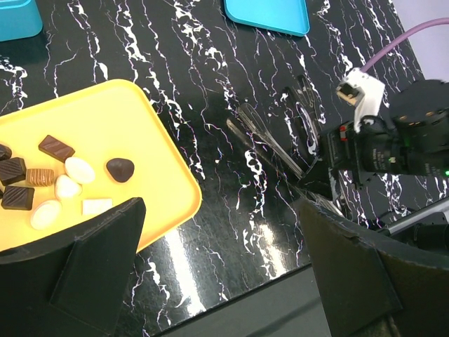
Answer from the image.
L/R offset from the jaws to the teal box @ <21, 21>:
Left by 25.7 centimeters
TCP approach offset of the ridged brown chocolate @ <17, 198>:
9.0 centimeters
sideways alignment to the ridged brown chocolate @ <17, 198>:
Left by 23.1 centimeters
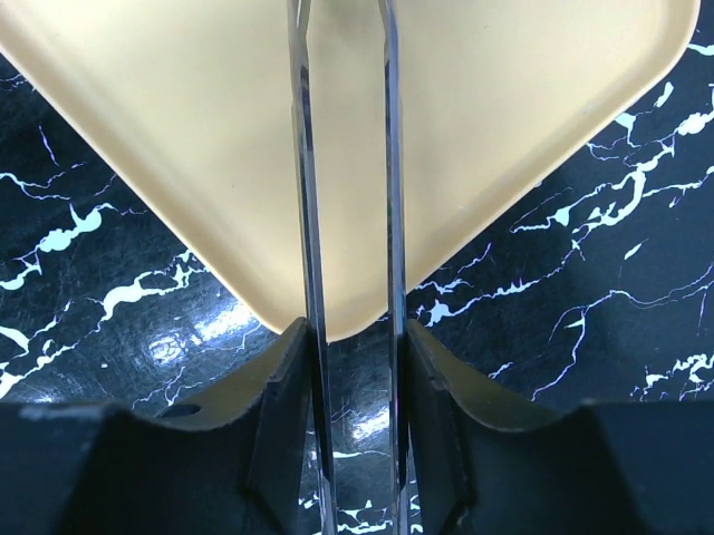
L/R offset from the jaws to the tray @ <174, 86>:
Left by 7.1 centimeters
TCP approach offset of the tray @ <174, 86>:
8.4 centimeters
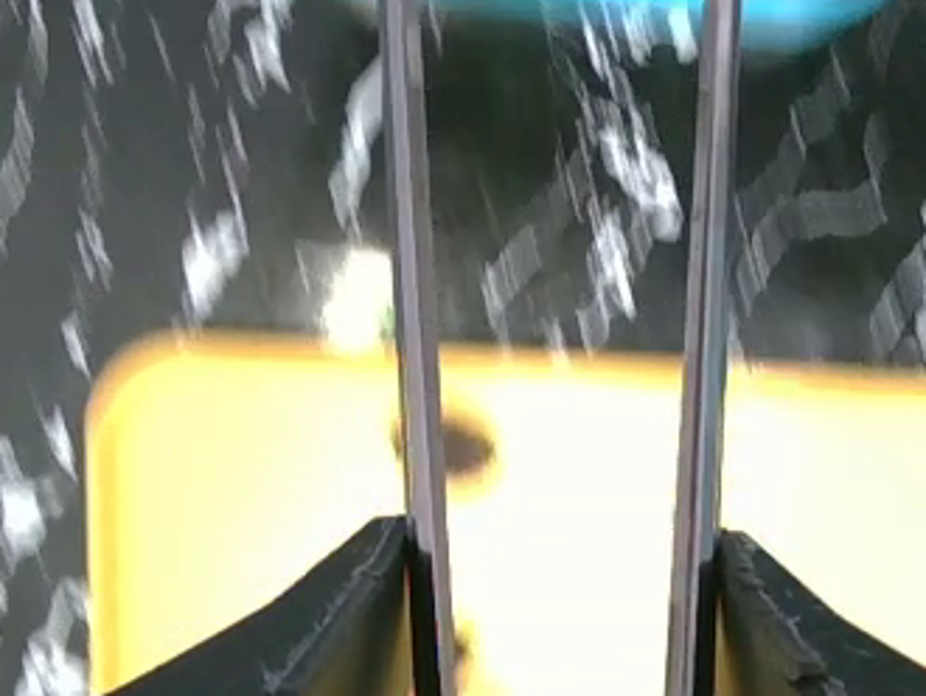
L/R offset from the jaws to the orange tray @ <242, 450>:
Left by 11.2 centimeters
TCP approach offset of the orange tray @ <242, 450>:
14.4 centimeters
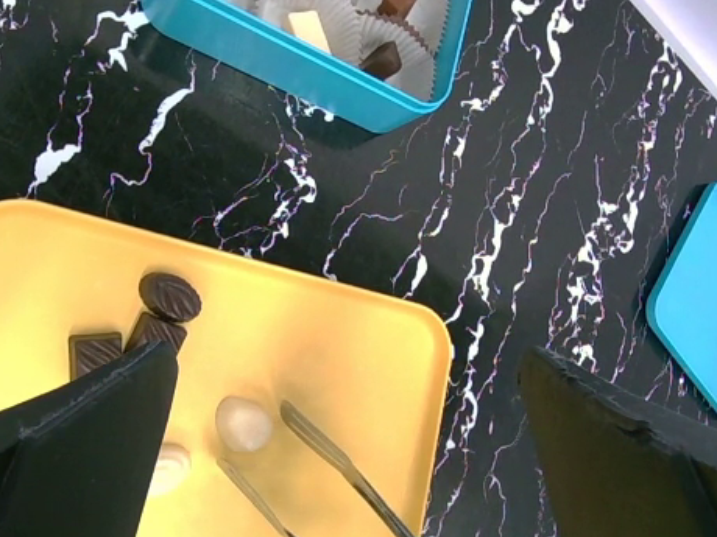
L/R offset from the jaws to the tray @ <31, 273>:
Left by 16.6 centimeters
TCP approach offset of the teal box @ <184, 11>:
23.6 centimeters
